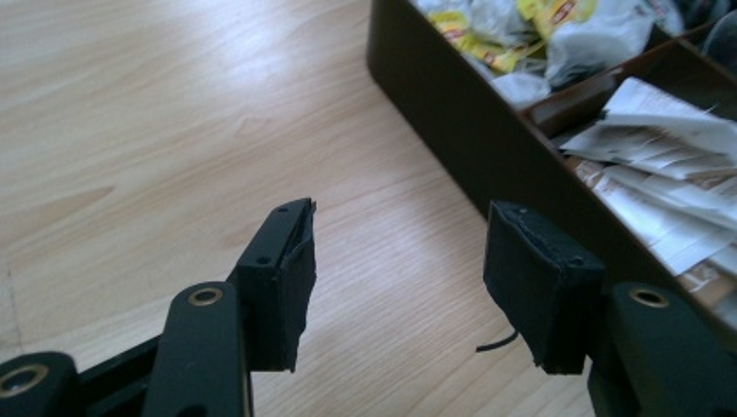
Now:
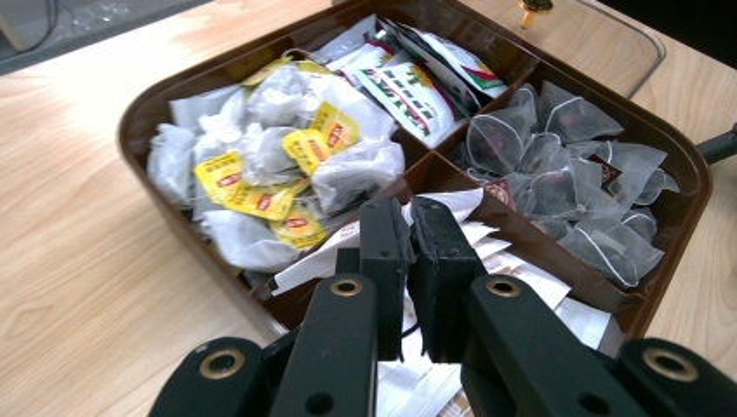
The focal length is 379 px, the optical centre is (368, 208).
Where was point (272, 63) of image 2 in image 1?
out of view
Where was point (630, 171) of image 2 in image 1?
out of view
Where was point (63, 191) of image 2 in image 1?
[279, 31]
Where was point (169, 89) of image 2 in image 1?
out of view
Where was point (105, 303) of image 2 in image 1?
[316, 128]
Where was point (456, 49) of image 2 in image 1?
out of view
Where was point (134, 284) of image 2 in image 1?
[341, 118]
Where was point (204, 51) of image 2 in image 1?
out of view
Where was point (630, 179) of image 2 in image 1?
out of view
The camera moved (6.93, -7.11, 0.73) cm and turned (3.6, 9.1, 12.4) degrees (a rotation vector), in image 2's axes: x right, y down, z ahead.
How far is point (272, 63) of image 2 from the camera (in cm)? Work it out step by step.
In image 1: out of view, so can't triangulate
Depth ≈ 24.4 cm
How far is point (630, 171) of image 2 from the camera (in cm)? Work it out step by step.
In image 1: out of view, so can't triangulate
Depth ≈ 22.0 cm
